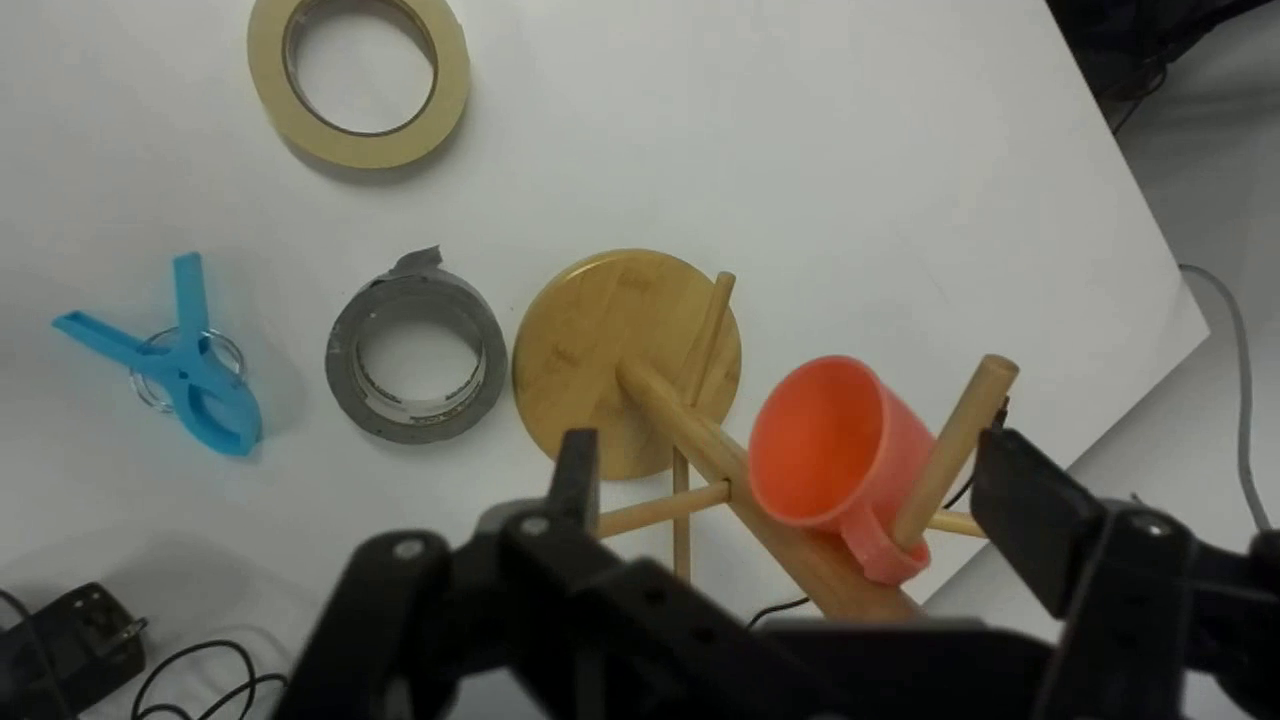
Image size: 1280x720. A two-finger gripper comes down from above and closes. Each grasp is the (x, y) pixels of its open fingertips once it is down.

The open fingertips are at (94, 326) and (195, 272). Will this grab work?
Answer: No

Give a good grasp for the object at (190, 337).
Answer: [[148, 391], [237, 344]]

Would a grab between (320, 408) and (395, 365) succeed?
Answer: Yes

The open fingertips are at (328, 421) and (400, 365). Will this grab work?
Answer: Yes

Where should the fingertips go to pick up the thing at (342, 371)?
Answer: [[312, 345], [380, 348]]

